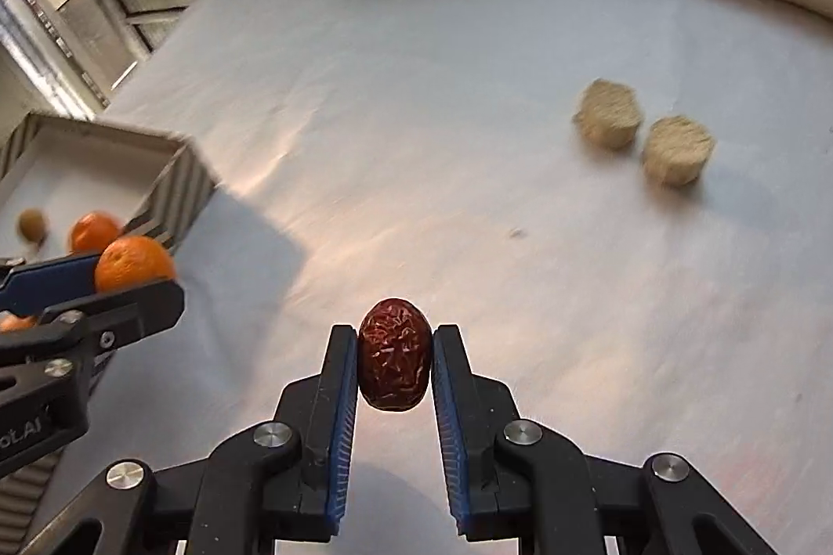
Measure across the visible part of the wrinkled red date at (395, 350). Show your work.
Actual size ≈ 2.9 cm
Edge pixels: (395, 298), (395, 412)
Apparent size = 412 − 298 = 114 px
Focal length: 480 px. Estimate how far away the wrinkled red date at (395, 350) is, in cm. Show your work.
Distance from the camera = focal length × actual size / apparent size = 480 × 2.9 / 114 = 12.2 cm
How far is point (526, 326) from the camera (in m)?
0.18
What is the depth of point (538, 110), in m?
0.23
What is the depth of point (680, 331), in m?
0.16
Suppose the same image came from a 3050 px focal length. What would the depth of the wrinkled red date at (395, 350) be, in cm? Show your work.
Distance from the camera = focal length × actual size / apparent size = 3050 × 2.9 / 114 = 77.6 cm
